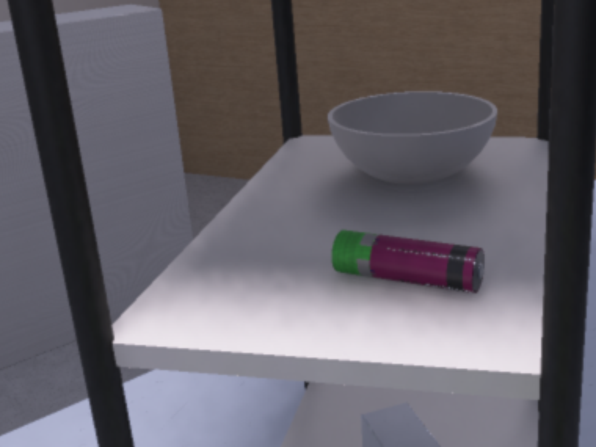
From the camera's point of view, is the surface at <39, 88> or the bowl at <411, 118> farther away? the bowl at <411, 118>
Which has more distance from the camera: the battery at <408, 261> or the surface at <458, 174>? the surface at <458, 174>
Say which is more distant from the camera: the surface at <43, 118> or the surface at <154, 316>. the surface at <154, 316>
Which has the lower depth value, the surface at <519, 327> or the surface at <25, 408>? the surface at <519, 327>
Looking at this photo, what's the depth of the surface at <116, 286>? 276.7 cm
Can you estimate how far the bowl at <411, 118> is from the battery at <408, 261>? 21.3 cm
